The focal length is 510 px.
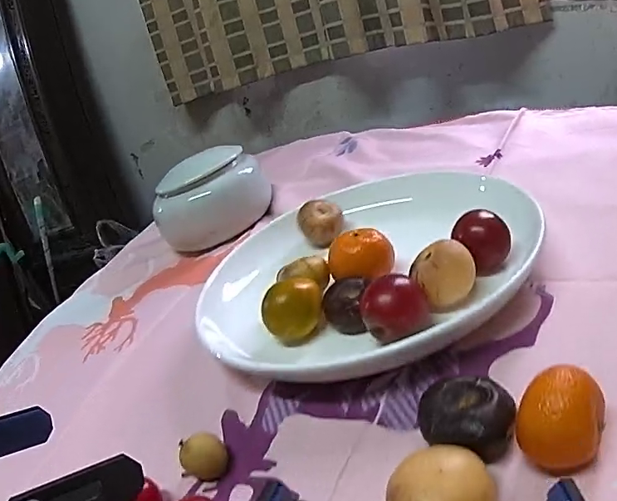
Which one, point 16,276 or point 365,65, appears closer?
point 365,65

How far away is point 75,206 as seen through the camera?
1.470 metres

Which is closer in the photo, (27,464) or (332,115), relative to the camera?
(27,464)

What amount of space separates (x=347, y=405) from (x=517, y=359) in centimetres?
9.8

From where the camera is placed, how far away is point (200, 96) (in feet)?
4.229

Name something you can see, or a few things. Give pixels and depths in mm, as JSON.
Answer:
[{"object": "pale round fruit", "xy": [442, 497], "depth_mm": 172}]

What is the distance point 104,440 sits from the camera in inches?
13.06

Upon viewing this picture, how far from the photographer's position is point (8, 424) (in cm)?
21.1

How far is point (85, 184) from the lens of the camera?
147.5 centimetres

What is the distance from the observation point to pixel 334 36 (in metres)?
0.980

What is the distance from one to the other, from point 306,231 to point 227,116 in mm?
1004

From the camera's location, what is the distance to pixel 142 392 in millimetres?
364

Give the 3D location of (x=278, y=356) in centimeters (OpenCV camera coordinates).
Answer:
(-2.0, 6.8, 32.8)

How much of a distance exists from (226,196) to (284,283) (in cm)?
23.5

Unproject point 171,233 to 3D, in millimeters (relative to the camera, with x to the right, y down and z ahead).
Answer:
(-154, -23, 561)

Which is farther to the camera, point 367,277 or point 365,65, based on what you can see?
point 365,65

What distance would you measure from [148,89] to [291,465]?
1409mm

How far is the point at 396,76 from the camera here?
1.090 meters
